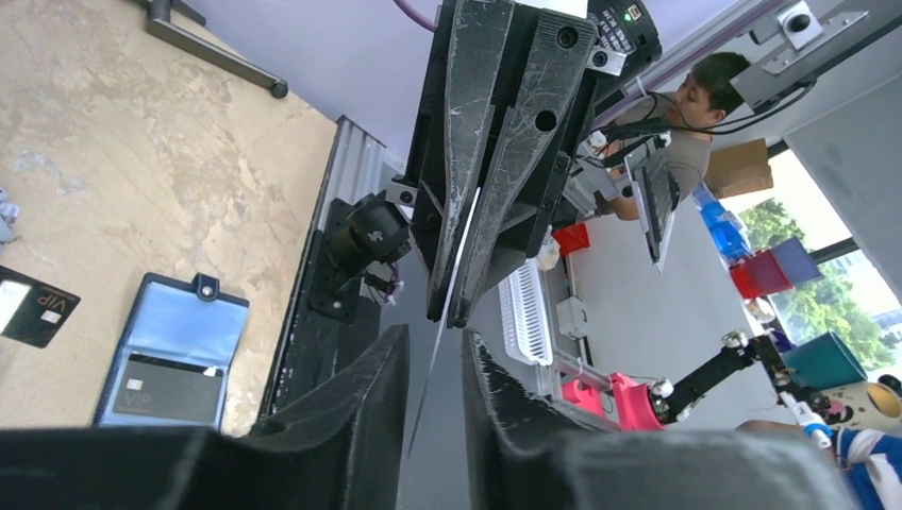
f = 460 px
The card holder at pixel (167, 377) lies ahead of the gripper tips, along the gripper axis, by 12.1 cm.
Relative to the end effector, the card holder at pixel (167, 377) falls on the left.
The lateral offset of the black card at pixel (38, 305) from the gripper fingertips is 35.4 cm left.
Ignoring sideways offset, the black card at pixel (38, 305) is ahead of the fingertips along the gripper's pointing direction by 15.1 cm.
